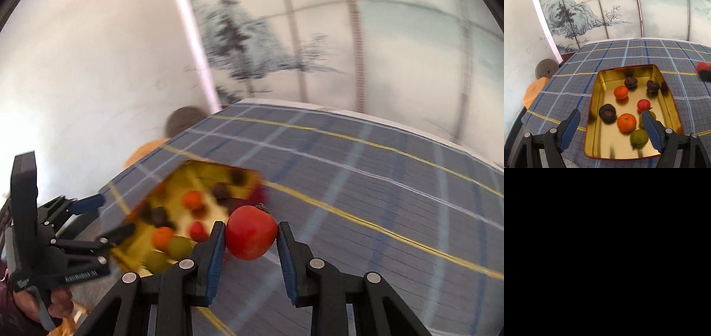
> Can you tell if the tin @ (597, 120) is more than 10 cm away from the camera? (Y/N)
Y
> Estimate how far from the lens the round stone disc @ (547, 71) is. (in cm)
141.3 cm
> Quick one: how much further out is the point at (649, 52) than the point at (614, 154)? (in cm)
25.8 cm
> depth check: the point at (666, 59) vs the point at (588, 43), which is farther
the point at (588, 43)
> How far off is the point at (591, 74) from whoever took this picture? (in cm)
38.6 cm
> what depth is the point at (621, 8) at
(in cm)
79.6 cm
